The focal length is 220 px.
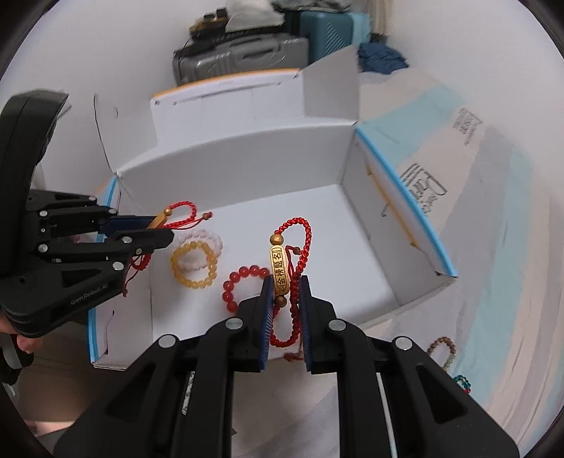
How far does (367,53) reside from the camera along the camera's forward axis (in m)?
0.67

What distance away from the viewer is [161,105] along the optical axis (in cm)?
35.5

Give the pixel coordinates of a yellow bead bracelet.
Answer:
(194, 264)

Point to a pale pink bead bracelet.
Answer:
(211, 240)

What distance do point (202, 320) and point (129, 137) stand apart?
298 millimetres

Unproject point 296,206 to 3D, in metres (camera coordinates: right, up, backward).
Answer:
(0.014, 0.034, -0.332)

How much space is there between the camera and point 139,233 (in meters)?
0.13

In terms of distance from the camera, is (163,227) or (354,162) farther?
(354,162)

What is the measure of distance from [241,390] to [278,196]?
11.13 inches

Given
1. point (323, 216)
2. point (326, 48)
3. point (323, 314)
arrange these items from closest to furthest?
point (323, 314) < point (323, 216) < point (326, 48)

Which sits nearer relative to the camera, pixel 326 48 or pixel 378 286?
pixel 378 286

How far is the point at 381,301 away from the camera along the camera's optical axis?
0.838 feet

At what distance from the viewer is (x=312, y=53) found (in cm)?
61.9

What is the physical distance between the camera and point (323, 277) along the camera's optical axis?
27.3 centimetres

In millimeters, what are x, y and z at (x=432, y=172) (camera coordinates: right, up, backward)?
(334, 131, -409)

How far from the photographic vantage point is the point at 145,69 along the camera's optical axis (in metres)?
0.48

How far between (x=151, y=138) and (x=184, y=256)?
0.27 m

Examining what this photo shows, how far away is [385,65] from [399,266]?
35.93 inches

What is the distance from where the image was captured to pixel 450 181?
0.40m
